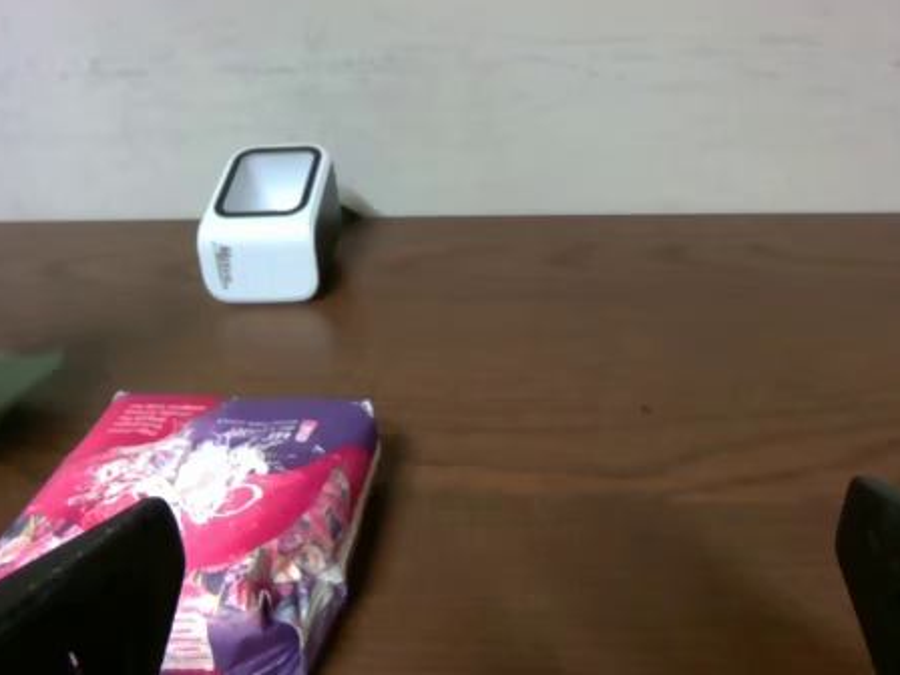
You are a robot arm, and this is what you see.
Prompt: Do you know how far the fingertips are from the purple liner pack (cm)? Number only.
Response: 19.0

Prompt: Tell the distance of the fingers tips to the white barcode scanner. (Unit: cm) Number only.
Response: 42.0

